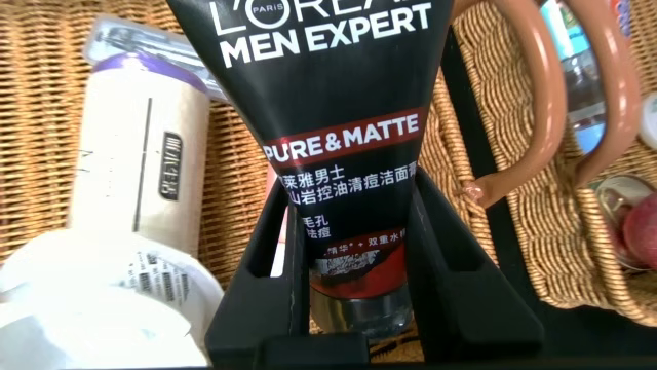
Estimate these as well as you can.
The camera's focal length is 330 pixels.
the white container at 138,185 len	9.0 centimeters.
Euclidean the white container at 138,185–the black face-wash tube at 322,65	12.8 centimeters.
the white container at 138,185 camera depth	16.1 centimeters.
